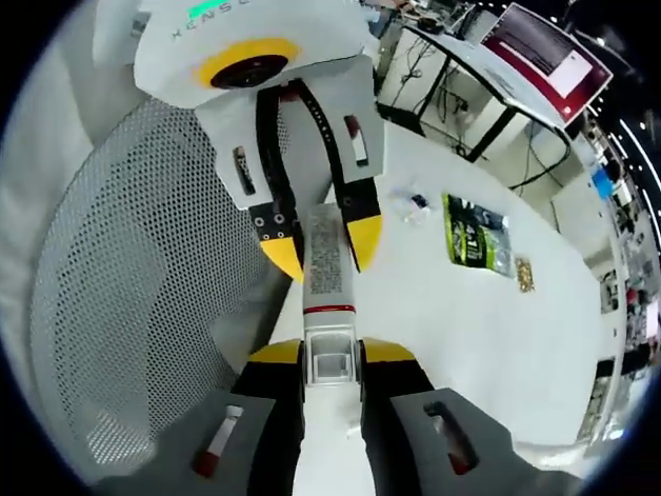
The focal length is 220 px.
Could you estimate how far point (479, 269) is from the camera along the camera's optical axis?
266 mm

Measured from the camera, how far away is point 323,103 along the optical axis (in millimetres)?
89

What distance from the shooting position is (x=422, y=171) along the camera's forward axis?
0.311 metres

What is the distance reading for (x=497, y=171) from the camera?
1575 mm

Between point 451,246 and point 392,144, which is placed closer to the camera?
point 451,246

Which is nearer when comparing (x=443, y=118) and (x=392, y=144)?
(x=392, y=144)

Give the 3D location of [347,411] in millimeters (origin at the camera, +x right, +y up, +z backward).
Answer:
(17, -166, -181)

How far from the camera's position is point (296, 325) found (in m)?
0.207

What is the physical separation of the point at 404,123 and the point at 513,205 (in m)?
1.327

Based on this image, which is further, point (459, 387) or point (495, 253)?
point (495, 253)

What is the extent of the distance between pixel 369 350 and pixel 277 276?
14.9 cm

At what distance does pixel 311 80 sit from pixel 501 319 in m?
0.357

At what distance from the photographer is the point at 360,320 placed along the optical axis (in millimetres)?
219

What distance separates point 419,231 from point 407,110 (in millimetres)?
1637

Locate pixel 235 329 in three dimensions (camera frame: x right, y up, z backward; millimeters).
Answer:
(-93, -80, -194)

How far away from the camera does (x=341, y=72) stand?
77 mm

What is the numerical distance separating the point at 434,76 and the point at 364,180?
1558 millimetres

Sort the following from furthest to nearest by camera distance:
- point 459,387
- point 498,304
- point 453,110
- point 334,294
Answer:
point 453,110
point 498,304
point 459,387
point 334,294

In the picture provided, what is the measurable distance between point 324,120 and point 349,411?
0.245 metres

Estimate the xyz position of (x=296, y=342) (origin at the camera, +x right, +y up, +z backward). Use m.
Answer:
(-0.018, -0.049, -0.107)

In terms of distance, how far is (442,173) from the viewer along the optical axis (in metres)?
0.319

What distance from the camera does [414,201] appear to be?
0.284m

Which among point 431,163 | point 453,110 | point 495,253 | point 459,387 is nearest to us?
point 459,387
